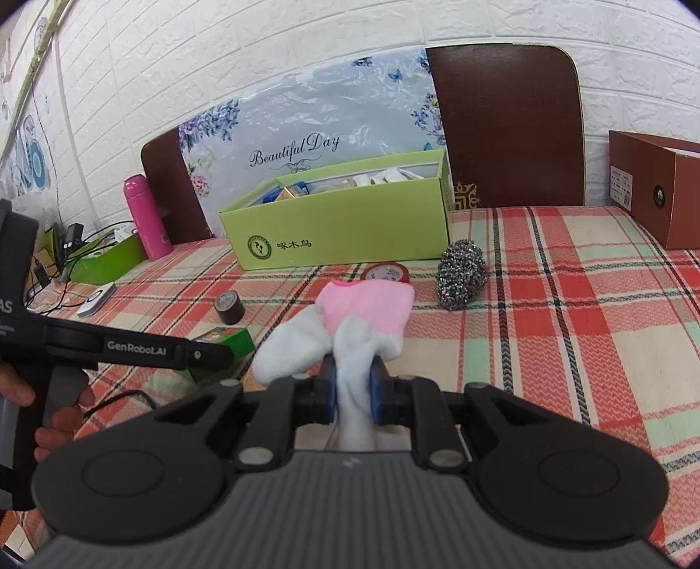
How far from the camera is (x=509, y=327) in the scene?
0.762 ft

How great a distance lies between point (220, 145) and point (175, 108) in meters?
0.169

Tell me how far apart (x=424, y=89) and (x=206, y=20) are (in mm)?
435

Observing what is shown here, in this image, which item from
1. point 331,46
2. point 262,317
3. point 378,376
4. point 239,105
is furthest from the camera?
point 239,105

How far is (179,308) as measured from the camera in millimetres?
390

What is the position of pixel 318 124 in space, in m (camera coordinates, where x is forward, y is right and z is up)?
(0.457, -0.049, 0.244)

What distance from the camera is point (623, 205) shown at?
1.071 feet

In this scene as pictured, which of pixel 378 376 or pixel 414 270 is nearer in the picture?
pixel 378 376

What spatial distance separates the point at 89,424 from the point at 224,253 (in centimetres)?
35.2

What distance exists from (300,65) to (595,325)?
524mm

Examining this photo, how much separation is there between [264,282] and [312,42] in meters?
0.380

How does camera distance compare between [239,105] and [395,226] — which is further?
[239,105]

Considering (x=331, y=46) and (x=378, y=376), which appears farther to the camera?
(x=331, y=46)

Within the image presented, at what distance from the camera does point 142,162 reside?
0.619 meters

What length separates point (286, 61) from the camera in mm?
434

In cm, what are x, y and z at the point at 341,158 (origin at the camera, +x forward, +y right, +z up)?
(47.4, -1.3, 19.2)

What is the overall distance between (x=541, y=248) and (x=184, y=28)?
0.716 metres

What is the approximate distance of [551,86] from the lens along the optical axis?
32.0 centimetres

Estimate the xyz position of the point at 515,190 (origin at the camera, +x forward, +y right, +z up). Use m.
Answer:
(0.416, 0.239, 0.135)

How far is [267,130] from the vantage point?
484 millimetres

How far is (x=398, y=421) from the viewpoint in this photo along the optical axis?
0.303 feet

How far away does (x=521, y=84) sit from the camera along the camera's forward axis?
1.099 ft

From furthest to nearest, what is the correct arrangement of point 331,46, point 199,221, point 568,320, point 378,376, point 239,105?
point 199,221 > point 239,105 > point 331,46 > point 568,320 > point 378,376
